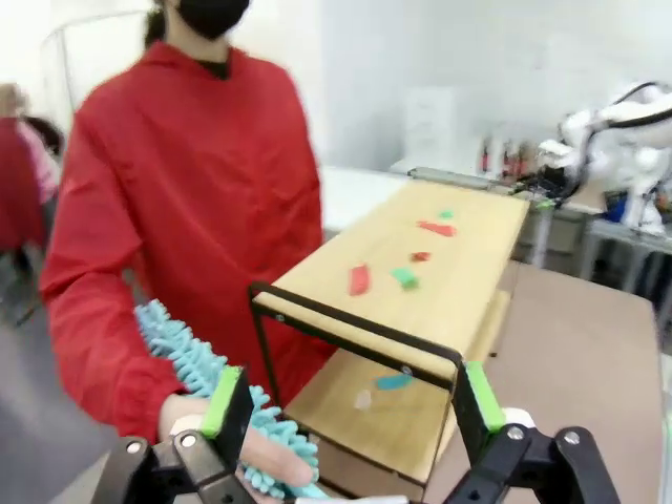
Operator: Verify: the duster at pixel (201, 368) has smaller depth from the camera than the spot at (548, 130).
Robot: Yes
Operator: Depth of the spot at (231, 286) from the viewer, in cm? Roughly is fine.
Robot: 57
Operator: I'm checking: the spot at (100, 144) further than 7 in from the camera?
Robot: Yes
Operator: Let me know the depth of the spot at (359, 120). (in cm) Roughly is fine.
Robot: 213
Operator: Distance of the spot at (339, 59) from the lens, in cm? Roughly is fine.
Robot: 186
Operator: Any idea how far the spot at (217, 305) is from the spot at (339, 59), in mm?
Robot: 1735
